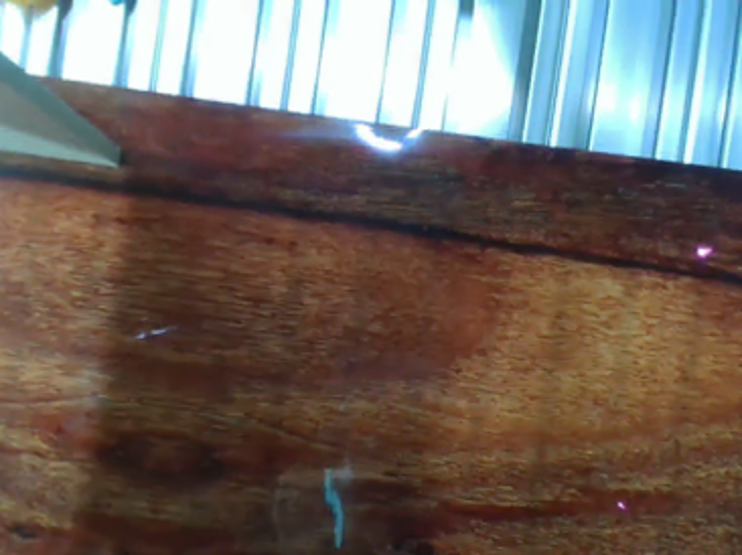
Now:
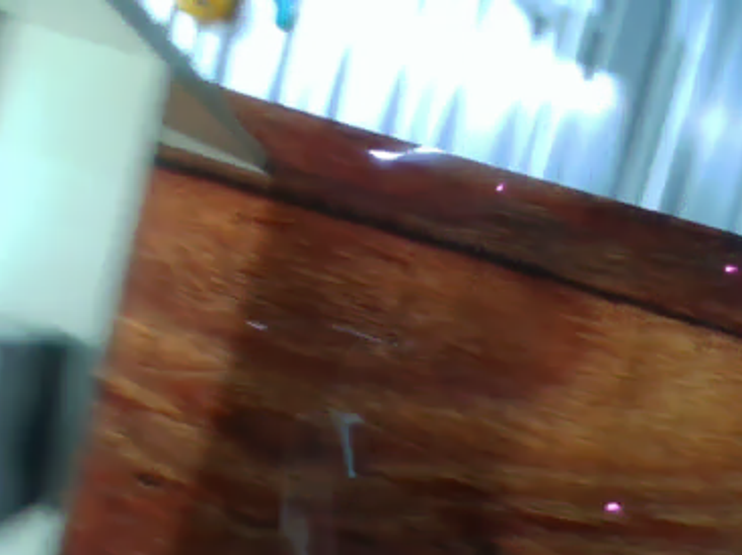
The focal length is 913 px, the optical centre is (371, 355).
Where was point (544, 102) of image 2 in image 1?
[415, 45]
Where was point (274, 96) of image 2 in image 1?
[119, 81]
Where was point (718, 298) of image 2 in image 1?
[641, 233]
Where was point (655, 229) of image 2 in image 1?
[562, 167]
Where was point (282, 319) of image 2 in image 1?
[157, 324]
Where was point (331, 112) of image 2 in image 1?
[185, 90]
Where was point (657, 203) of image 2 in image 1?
[560, 145]
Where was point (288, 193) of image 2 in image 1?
[148, 184]
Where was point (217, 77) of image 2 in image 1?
[52, 71]
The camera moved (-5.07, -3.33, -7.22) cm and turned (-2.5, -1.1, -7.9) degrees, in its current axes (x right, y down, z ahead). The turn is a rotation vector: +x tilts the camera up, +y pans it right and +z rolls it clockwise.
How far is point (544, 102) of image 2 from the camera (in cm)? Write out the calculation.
Match in image 1: (415, 45)
Lens distortion: small
With the camera's turn undone = (415, 45) rotated by (2.5, 1.1, 7.9) degrees = (479, 10)
Parallax in y = 10 - 102 = -92 px
Pixels from centre = 10 - 355 = -345 px
Depth = (focal length * move down - pixels from centre * move ahead) / parallax = (913 * (-3.33) - (-345) * (-7.22)) / (-92) = (-3040.29 - 2490.9) / (-92) = -5531.19 / (-92) = 60.1 cm
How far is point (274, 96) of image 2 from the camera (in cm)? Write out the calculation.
Match in image 1: (119, 81)
Lens distortion: small
With the camera's turn undone = (119, 81) rotated by (2.5, 1.1, 7.9) degrees = (177, 7)
Parallax in x = 177 - 274 = -97 px
Pixels from centre = 177 - 371 = -194 px
Depth = (focal length * move right - pixels from centre * move ahead) / parallax = (913 * (-5.07) - (-194) * (-7.22)) / (-97) = (-4628.91 - 1400.68) / (-97) = -6029.59 / (-97) = 62.2 cm
